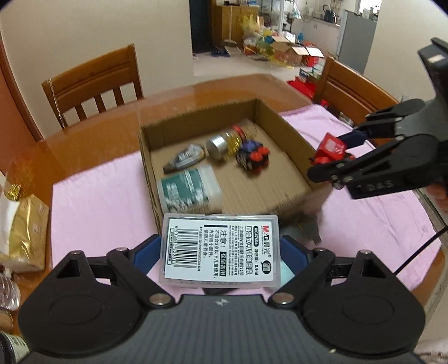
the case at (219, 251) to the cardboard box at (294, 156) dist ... 27.5 centimeters
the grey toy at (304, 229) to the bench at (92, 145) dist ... 48.0 centimeters
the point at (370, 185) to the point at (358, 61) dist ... 227.5 centimeters
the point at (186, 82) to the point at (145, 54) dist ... 58.4 centimeters
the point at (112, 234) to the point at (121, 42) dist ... 189.7 centimeters
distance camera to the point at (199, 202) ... 26.8 centimeters
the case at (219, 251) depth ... 13.9 centimeters
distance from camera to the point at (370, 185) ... 12.1 centimeters
